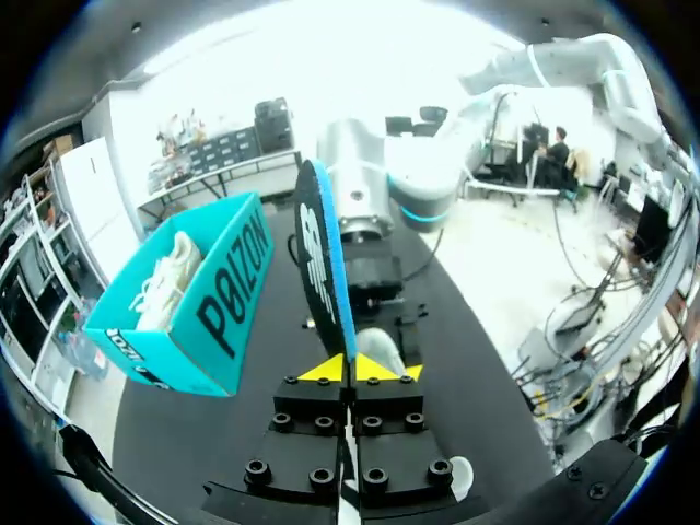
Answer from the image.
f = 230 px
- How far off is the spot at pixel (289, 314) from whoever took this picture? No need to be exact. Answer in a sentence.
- The photo places the spot at pixel (289, 314) at a depth of 40 centimeters.
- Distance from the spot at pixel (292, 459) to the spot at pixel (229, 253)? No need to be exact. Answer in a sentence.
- Between the spot at pixel (229, 253) and the spot at pixel (292, 459), the distance is 35 centimeters.
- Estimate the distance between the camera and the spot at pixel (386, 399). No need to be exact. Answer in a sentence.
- From the viewpoint of this photo, the spot at pixel (386, 399) is 8 centimeters away.
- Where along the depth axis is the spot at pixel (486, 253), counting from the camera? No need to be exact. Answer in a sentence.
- The spot at pixel (486, 253) appears at a camera distance of 171 centimeters.
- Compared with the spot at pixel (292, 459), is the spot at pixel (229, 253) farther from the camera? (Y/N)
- Y
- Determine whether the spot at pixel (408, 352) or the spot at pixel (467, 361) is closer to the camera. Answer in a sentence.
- Of the spot at pixel (408, 352) and the spot at pixel (467, 361), the one in front from the camera's view is the spot at pixel (408, 352).
